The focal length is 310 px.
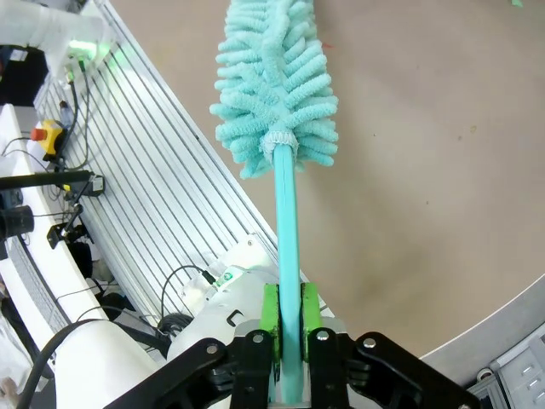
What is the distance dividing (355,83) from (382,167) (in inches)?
4.31

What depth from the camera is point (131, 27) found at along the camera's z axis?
1.604ft

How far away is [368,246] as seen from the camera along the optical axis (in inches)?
14.99

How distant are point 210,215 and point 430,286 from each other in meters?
0.438

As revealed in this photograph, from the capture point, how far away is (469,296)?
327 mm

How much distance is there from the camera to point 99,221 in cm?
79.1

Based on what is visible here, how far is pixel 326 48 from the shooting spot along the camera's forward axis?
1.166 ft

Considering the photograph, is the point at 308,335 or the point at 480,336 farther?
the point at 480,336

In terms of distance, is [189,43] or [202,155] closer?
[189,43]

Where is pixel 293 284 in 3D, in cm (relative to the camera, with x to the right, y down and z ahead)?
(1.3, 3.0, 12.9)

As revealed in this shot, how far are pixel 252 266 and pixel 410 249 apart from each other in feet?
1.052

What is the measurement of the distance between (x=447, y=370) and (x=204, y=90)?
1811 mm

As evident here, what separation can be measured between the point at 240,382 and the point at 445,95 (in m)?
0.364

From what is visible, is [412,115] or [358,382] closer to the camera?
[358,382]

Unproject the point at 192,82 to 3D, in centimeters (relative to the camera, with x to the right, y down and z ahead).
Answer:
(-11.1, -20.5, 45.1)

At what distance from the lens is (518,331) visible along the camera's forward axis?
1160 millimetres

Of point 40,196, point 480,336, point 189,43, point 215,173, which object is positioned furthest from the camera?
point 480,336

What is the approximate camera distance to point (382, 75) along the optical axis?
1.089 ft

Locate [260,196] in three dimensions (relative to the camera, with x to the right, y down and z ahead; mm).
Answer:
(-5, -24, 450)

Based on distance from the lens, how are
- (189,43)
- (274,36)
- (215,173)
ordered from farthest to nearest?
1. (215,173)
2. (189,43)
3. (274,36)

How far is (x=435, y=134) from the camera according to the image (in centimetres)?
31.8

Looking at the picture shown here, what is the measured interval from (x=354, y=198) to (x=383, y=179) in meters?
0.044

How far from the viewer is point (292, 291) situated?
0.417 feet
